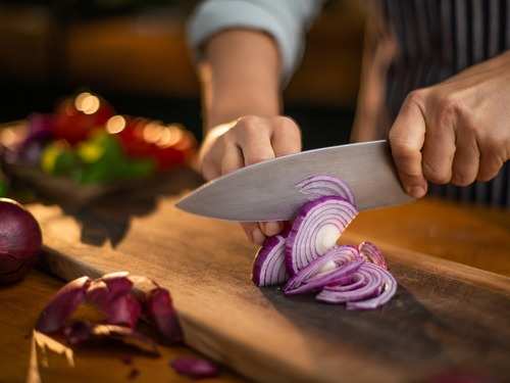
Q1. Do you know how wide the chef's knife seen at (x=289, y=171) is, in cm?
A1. 4.9 centimetres

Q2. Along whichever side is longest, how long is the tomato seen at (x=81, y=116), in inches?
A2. 2.9 inches

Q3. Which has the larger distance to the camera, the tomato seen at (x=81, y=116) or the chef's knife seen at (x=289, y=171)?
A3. The tomato

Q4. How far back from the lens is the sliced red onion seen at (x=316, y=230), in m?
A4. 0.894 metres

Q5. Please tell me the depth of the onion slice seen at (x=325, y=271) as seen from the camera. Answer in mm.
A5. 884 millimetres

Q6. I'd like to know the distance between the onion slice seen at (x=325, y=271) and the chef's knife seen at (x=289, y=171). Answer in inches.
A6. 3.4 inches

